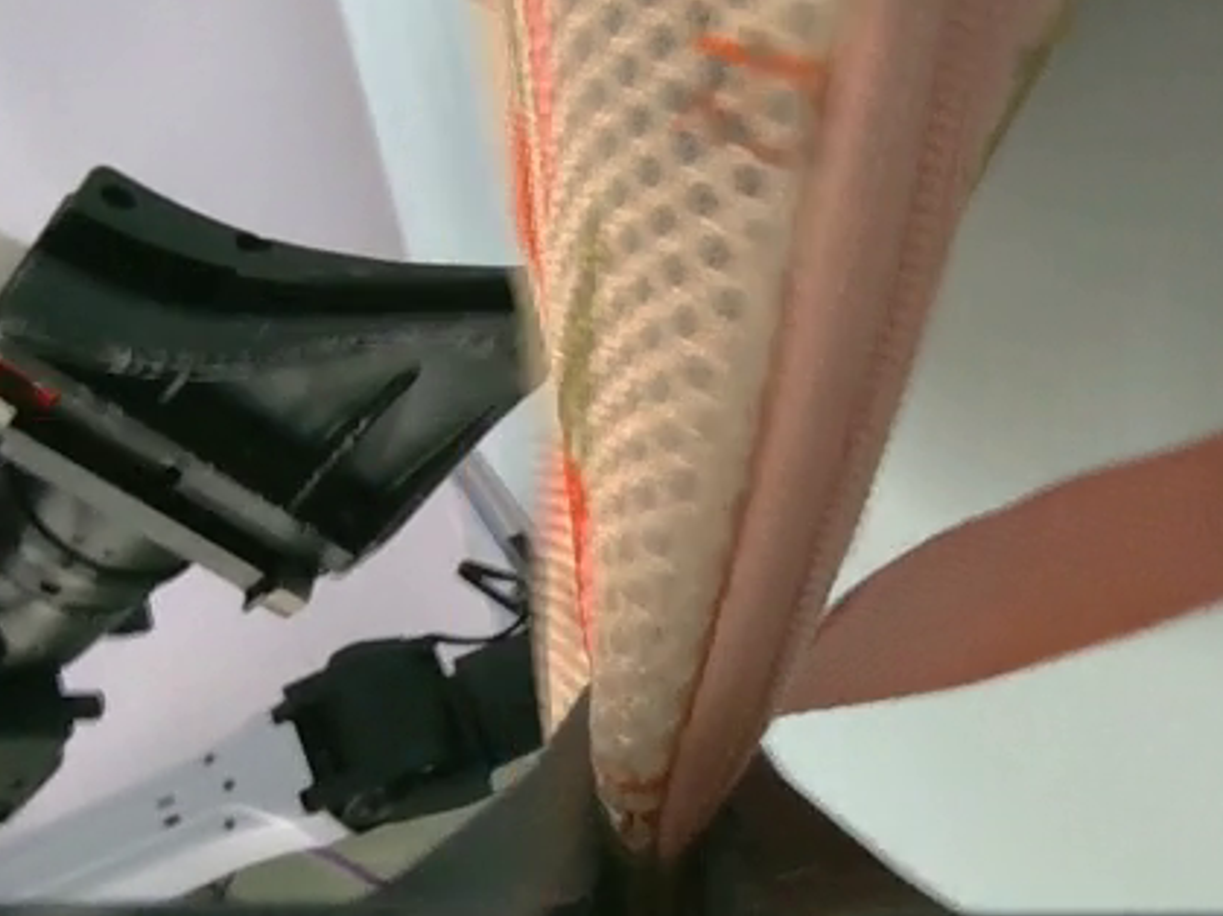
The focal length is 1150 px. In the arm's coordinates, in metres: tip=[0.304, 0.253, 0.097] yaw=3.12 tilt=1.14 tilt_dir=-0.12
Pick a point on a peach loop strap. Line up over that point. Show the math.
Peach loop strap: at (1183, 517)
Where the gripper would land: (1112, 519)
Offset right in the image ≈ 0.007 m
Offset up in the image ≈ 0.003 m
Image right, in the arm's axes = (cos(yaw), sin(yaw)) = (cos(3.12), sin(3.12)) = (-1.000, 0.022)
Image up, in the arm's axes = (-sin(yaw), cos(yaw)) = (-0.022, -1.000)
Move = offset right × image right + offset up × image up = 0.007 × (-1.000, 0.022) + 0.003 × (-0.022, -1.000) = (-0.007, -0.003) m
Goal = tip + move = (0.304, 0.253) + (-0.007, -0.003) = (0.297, 0.250) m
Distance to move = √((-0.007)² + (-0.003)²) = 0.008 m
Lined up before moving (within 0.02 m)? 0.008 < 0.02, so yes
